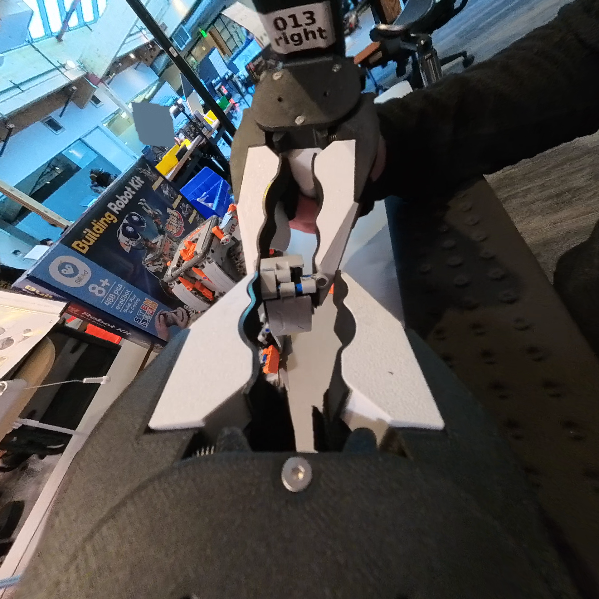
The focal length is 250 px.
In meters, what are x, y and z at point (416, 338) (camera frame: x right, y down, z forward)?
(0.041, 0.013, 0.087)

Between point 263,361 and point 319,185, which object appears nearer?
point 319,185

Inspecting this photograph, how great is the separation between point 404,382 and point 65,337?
168.4 cm

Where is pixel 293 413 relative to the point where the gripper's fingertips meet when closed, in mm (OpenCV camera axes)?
(-7, 130, 100)

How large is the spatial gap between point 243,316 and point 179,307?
1.437ft

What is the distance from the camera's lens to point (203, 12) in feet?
15.246

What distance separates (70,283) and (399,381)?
0.444m

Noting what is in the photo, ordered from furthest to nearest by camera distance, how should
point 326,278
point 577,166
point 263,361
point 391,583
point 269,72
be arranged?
point 577,166, point 263,361, point 269,72, point 326,278, point 391,583

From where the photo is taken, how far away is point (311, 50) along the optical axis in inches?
6.26

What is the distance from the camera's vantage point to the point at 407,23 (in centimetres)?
44.2

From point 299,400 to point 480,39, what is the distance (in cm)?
296.9

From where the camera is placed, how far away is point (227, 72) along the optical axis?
437.7 cm

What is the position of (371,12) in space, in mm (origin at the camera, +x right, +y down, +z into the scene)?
(439, -1746, 1526)

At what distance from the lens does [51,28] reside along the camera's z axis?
14.698 feet

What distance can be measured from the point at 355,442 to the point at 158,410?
0.164ft

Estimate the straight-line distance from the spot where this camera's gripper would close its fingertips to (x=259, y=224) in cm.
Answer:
3.9

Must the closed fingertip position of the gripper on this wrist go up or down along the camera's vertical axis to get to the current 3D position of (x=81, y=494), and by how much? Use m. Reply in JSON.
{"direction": "down", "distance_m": 0.054}

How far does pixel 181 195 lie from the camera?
55.7 centimetres

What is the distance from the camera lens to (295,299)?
137mm

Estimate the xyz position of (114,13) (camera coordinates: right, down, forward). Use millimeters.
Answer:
(-3336, -5146, 4528)

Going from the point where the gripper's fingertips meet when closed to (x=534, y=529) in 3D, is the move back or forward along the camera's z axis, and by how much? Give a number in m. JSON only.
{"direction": "back", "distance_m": 0.106}

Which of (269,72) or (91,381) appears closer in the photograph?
(269,72)

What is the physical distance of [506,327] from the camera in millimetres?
170

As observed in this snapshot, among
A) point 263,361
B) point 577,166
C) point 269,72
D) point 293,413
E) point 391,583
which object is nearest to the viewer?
point 391,583

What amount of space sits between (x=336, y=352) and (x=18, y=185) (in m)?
7.637

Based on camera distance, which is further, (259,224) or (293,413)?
(293,413)

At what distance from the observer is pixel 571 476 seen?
0.123 m
